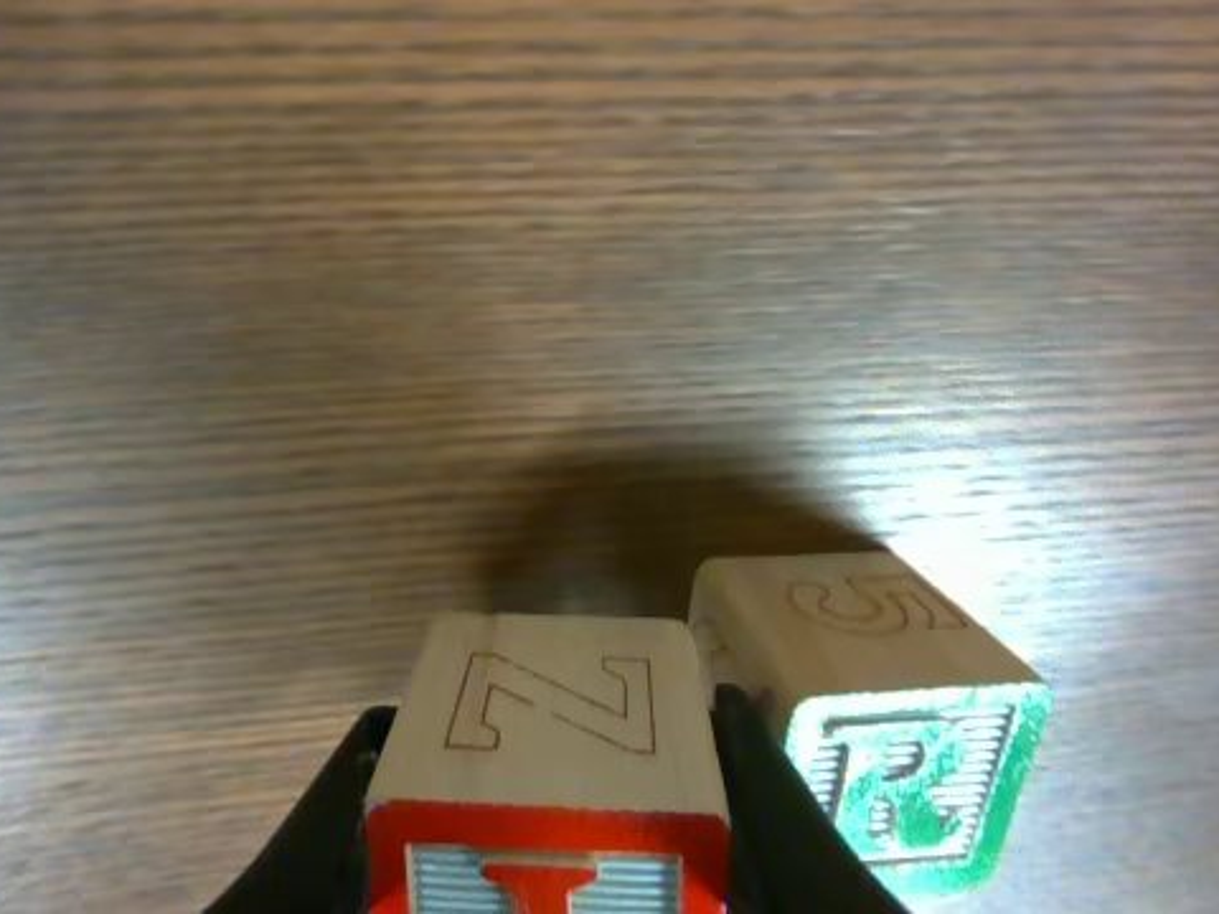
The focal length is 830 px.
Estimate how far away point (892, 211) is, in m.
0.098
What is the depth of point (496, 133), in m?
0.089
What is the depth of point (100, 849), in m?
0.116
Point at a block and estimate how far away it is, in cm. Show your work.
Location: (547, 790)
Edges: (379, 764), (717, 764)
Apparent span = 717 - 379 = 338 px
True span ≈ 3.1 cm
Depth = focal length * true span / apparent span = 830 * 3.1 / 338 = 7.6 cm
